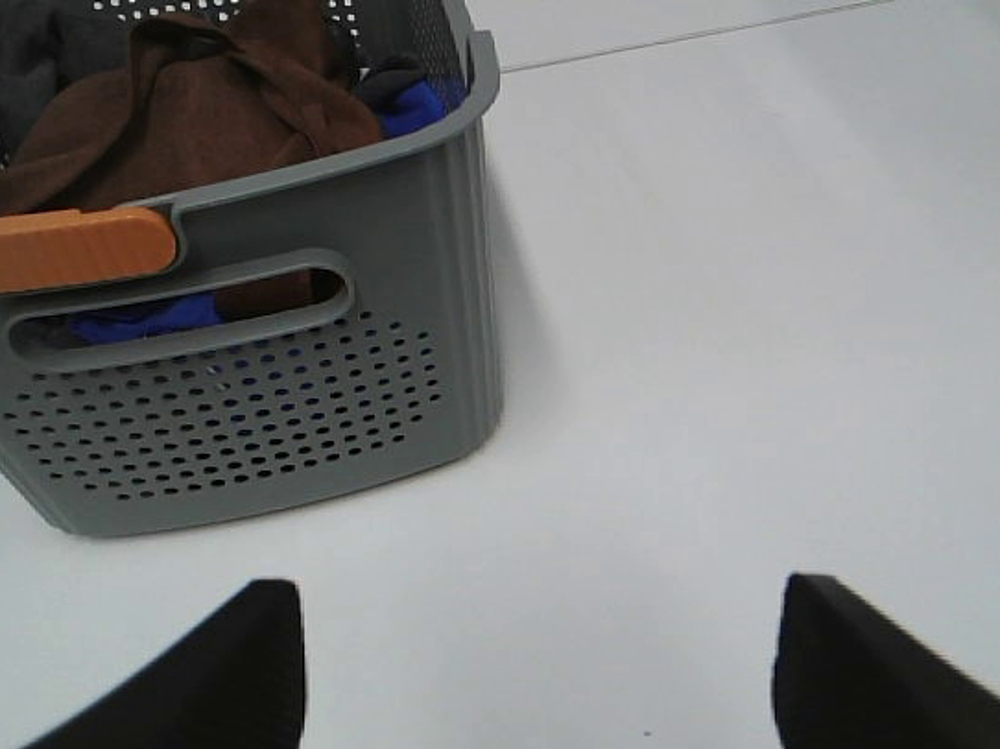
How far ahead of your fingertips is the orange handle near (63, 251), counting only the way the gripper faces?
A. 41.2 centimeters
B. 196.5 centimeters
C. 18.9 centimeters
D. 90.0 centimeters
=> C
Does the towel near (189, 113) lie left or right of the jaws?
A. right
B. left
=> B
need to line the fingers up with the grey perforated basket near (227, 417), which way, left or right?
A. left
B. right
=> A
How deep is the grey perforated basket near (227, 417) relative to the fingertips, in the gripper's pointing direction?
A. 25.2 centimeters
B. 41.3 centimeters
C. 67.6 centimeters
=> A
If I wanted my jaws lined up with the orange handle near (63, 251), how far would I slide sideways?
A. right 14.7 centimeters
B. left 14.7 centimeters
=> B
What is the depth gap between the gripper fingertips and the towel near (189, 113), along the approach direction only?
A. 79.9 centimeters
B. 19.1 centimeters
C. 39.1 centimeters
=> C
